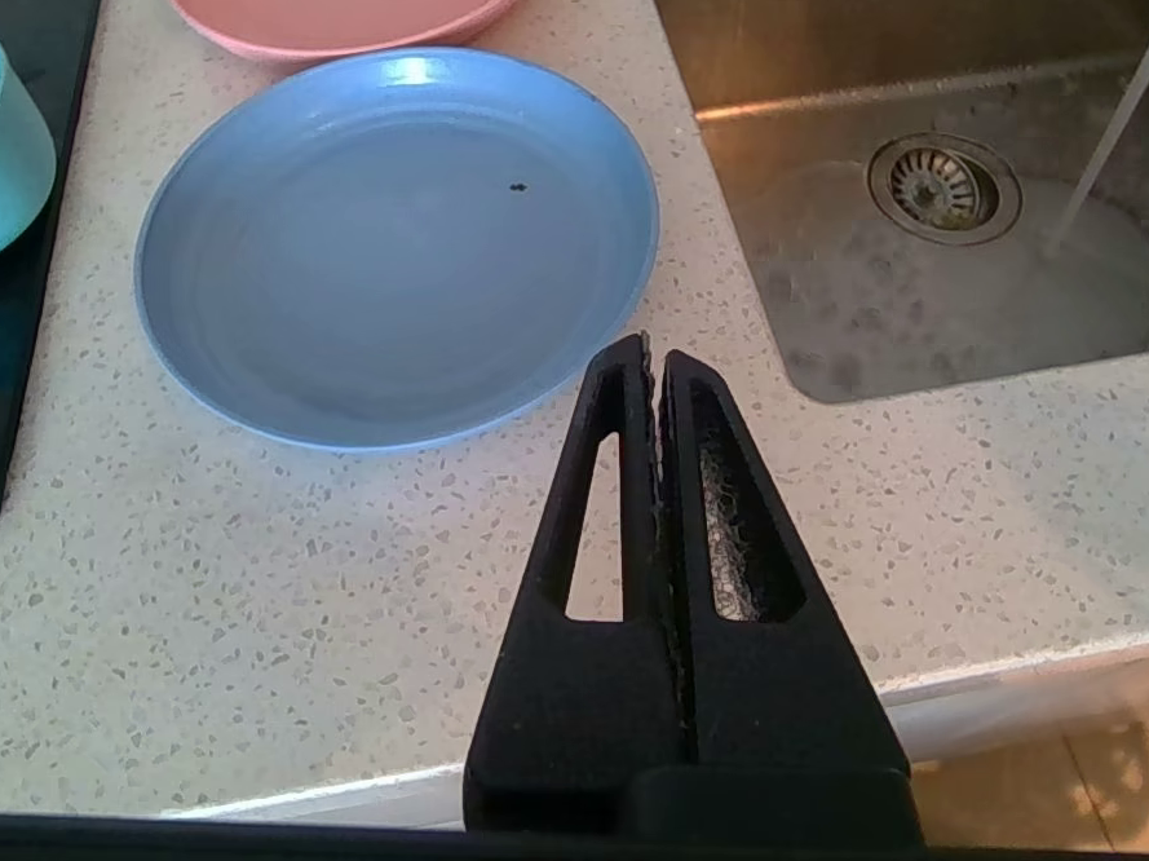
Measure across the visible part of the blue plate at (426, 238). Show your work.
Physical size ≈ 20.0 cm
Edge pixels: (148, 332), (647, 165)
Size in pixels = √((647 - 148)² + (332 - 165)²) = 526 px
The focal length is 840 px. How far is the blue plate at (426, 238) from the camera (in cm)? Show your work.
Depth = focal length × physical size / size in pixels = 840 × 20.0 / 526 = 31.9 cm
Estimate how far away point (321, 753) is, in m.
0.257
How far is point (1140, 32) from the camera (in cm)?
70.6
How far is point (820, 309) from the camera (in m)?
0.601
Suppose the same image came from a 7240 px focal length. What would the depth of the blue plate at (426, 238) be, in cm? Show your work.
Depth = focal length × physical size / size in pixels = 7240 × 20.0 / 526 = 275.3 cm
